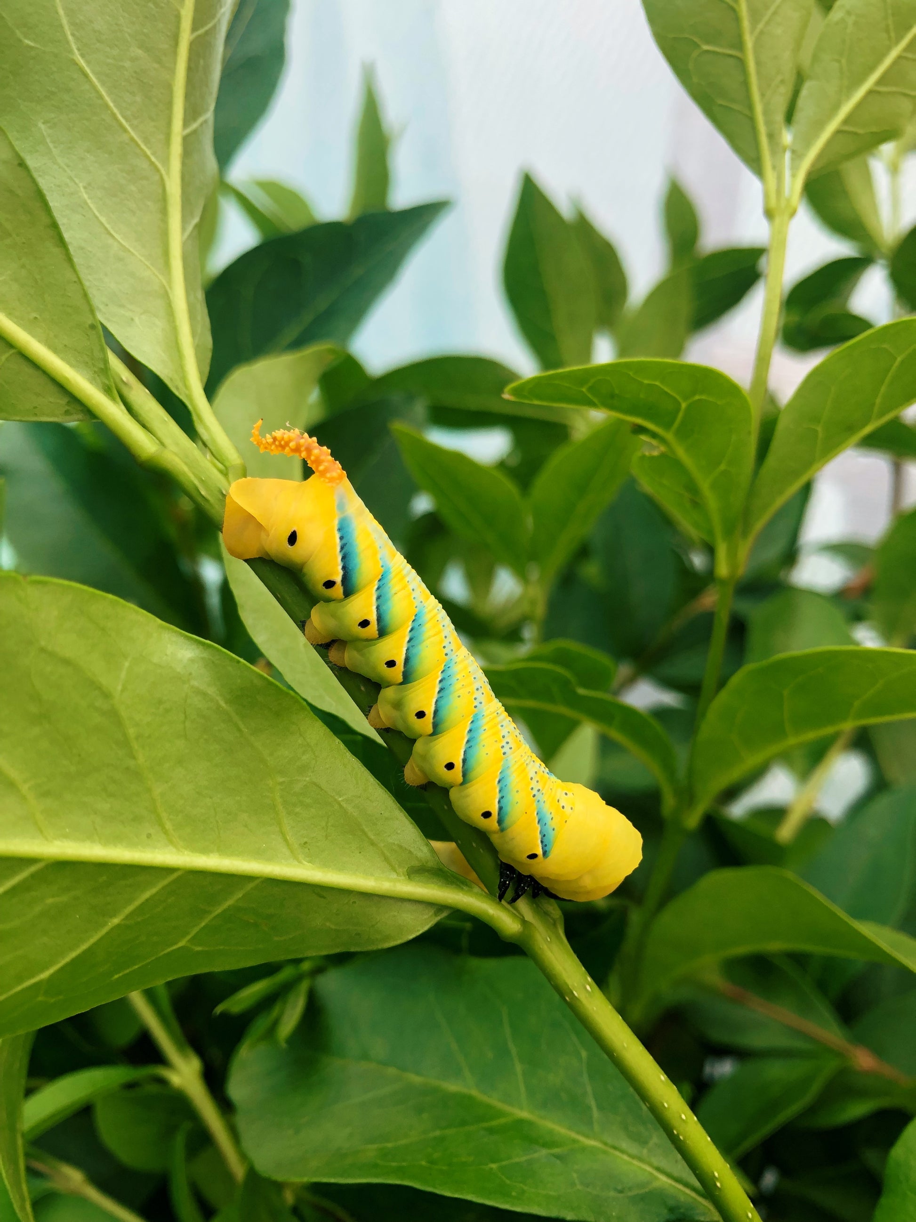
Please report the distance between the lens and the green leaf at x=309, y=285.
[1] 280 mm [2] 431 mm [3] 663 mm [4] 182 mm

[1] 280 mm

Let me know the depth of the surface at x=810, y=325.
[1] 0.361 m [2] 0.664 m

[1] 0.361 m

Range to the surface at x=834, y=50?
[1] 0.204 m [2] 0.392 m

[1] 0.204 m

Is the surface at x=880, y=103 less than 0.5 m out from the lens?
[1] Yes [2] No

[1] Yes

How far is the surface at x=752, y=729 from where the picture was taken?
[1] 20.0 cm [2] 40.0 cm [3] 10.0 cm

[1] 20.0 cm

